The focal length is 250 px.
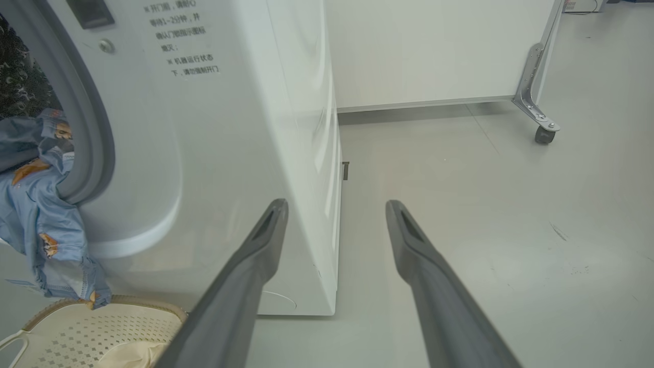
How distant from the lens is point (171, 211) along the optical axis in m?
0.25

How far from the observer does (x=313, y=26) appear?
0.34m

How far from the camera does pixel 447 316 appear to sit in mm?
62

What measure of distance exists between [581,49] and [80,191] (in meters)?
1.97

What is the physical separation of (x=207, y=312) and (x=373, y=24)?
774mm

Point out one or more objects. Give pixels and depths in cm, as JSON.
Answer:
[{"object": "castor", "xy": [544, 134], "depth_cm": 69.7}]

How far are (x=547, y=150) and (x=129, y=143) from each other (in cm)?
94.0

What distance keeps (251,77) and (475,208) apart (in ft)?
1.97

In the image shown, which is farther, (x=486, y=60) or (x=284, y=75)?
(x=486, y=60)

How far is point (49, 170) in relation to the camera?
0.26 m

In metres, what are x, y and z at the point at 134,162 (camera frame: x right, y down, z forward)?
(-0.173, -0.019, 0.228)

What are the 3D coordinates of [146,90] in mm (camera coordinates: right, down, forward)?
(-125, -65, 175)

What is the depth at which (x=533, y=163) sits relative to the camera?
0.66 m

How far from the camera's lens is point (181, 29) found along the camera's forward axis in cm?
13.3

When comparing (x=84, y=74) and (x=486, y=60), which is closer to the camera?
(x=84, y=74)

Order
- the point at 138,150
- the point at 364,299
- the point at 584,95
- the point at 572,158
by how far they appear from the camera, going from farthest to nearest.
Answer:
the point at 584,95
the point at 572,158
the point at 364,299
the point at 138,150

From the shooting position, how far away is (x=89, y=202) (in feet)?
0.90

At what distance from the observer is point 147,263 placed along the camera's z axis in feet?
1.06
